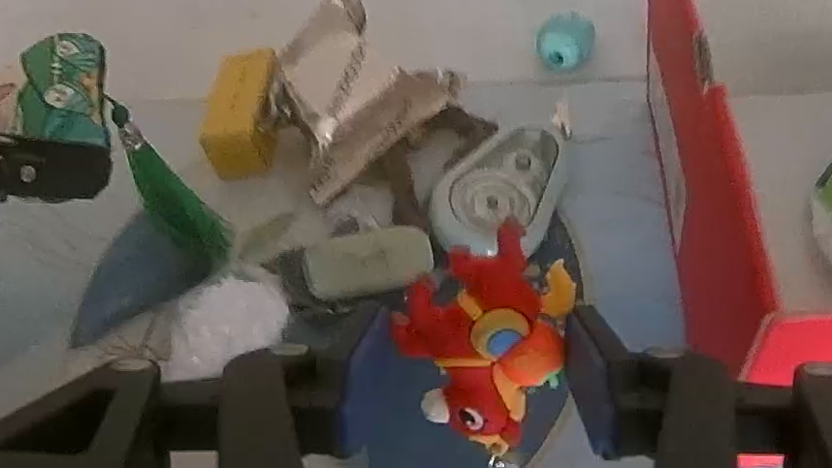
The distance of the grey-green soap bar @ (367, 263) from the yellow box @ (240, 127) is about 11.8 centimeters.
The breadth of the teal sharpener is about 3.3 centimeters.
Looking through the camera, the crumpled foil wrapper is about 34.6 centimeters away.
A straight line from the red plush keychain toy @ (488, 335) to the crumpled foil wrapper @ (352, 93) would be 22.7 centimeters long.
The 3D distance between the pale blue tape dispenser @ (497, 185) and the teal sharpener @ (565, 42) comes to 11.0 centimeters.
